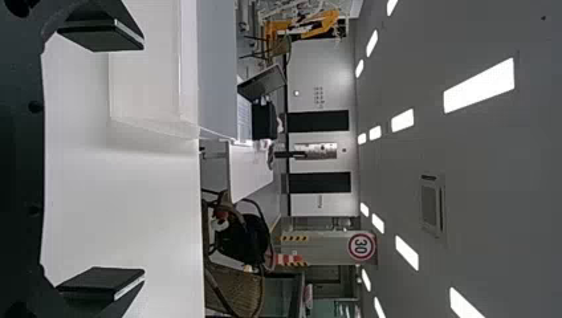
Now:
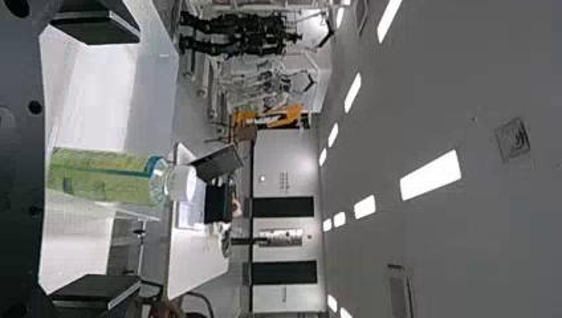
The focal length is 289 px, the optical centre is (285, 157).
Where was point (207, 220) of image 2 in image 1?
[255, 137]
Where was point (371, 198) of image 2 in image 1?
[410, 111]
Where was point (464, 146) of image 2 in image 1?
[524, 52]
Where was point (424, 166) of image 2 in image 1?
[473, 76]
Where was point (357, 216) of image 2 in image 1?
[393, 130]
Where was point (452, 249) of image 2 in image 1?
[491, 162]
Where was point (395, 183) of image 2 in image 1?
[438, 96]
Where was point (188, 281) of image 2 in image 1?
[245, 188]
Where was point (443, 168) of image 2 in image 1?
[494, 79]
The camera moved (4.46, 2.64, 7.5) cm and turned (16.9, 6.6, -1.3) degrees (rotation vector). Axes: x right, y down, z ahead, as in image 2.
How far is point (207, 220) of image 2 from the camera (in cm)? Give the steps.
In image 1: (255, 137)
Lens distortion: small
With the camera's turn undone = (255, 137) rotated by (-16.9, -6.6, 1.3) degrees = (219, 223)
Disparity in x = 219 − 207 = 12 px
Pixels from centre = 219 − 285 = -66 px
Depth = (focal length × move right − pixels from centre × move ahead) ÷ disparity = (289 × 4.46 − (-66) × 7.5) ÷ 12 = (1288.94 − (-495)) ÷ 12 = 1783.94 ÷ 12 = 148.7 cm
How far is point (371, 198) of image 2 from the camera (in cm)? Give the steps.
In image 1: (410, 111)
Lens distortion: small
With the camera's turn undone = (410, 111) rotated by (-16.9, -6.6, 1.3) degrees = (372, 199)
Disparity in x = 372 − 371 = 1 px, too small to triangulate
Depth by eye ≈ 501.2 cm
